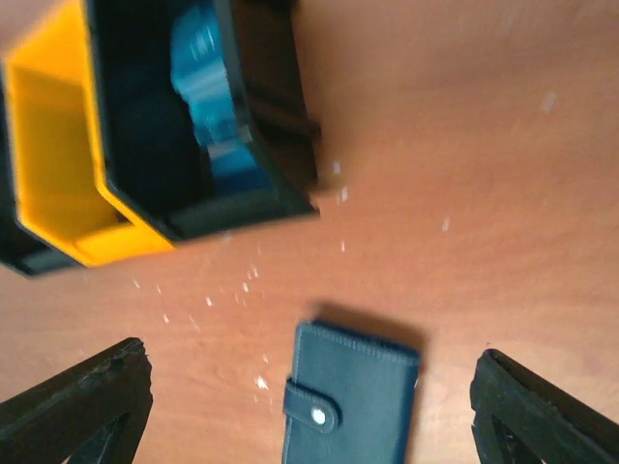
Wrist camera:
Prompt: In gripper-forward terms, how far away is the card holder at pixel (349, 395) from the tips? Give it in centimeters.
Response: 8.0

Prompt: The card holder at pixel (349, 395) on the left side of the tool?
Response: No.

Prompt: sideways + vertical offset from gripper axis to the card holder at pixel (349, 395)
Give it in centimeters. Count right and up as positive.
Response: (2.1, -11.3)

